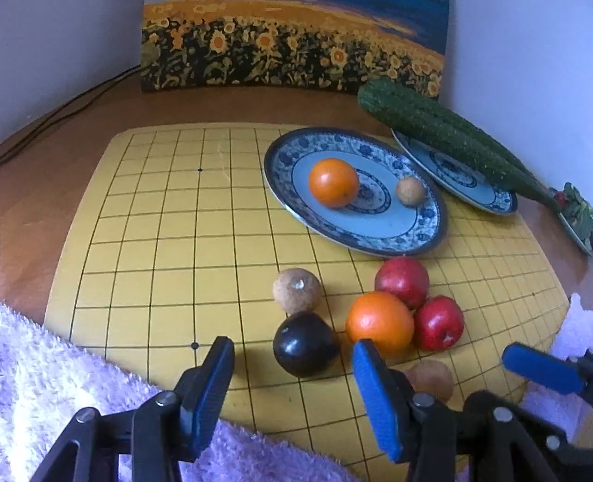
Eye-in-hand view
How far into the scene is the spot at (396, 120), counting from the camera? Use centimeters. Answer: 25.7 cm.
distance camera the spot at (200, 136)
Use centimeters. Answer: 23.5 cm.
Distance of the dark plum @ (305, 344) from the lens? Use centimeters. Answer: 11.0 cm.
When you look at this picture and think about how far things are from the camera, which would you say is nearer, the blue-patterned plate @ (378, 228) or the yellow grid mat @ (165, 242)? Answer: The yellow grid mat.
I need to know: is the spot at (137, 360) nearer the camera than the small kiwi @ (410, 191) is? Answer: Yes.
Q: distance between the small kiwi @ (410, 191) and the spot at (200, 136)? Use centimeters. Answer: 18.5 cm.
